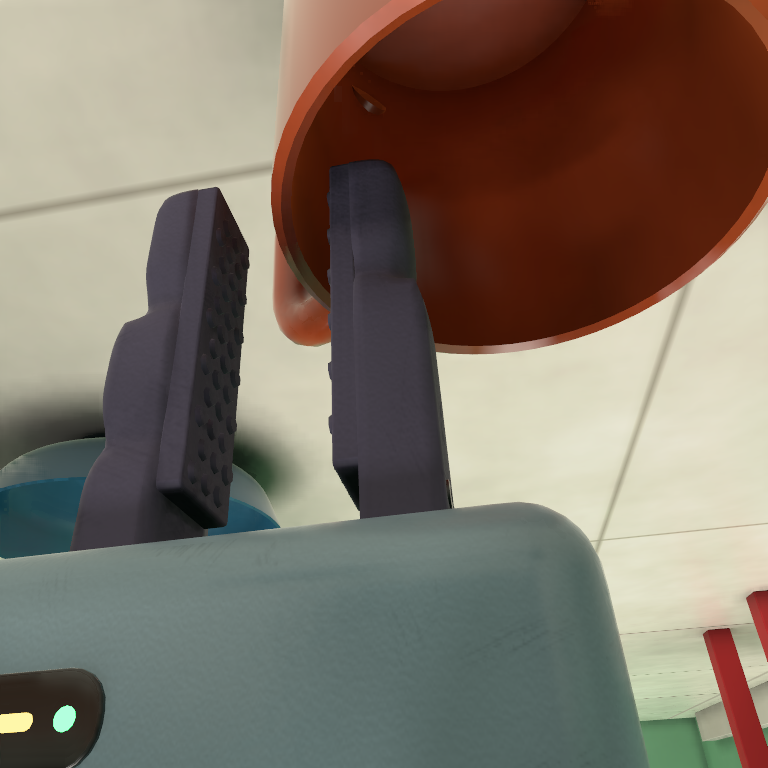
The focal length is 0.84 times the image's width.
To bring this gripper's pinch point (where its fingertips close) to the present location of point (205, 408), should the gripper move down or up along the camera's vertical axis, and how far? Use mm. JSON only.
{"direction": "down", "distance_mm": 35}

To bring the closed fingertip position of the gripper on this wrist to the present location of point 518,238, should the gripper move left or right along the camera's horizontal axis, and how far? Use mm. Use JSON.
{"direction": "right", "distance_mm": 39}

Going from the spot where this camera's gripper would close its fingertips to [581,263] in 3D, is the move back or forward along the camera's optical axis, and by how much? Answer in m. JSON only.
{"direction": "forward", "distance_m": 0.024}

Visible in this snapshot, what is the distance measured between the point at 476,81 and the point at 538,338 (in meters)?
0.084

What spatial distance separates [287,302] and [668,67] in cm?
9.4

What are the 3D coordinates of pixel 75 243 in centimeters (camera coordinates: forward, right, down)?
(27.7, -13.1, -6.0)

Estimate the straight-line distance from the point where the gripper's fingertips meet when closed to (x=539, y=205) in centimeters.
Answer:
5.9

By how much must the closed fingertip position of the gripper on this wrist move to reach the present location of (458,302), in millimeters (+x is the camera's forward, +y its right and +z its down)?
(26, 25, 14)

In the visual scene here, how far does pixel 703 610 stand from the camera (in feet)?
3.074

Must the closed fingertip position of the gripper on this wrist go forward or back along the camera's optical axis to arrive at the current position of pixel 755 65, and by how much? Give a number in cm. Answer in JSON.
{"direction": "back", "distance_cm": 2.0}

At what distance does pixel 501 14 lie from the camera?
162 millimetres

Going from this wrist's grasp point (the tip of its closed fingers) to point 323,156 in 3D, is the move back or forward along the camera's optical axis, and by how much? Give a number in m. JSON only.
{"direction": "forward", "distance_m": 0.020}

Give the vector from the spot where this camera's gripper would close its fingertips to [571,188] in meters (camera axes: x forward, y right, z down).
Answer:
(0.034, 0.051, -0.013)

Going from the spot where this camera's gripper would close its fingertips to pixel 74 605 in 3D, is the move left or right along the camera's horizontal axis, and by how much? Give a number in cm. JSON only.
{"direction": "left", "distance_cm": 2.0}

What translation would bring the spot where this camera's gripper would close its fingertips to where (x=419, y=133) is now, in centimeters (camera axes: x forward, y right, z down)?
(5.3, 1.8, -3.3)

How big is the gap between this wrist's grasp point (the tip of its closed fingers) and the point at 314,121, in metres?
0.030

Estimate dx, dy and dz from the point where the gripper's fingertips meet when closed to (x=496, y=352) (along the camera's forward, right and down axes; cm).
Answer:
(2.2, 3.2, 2.5)

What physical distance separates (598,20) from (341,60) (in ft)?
0.342

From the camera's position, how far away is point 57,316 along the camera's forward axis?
0.317 metres

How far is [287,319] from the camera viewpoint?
15.2 centimetres
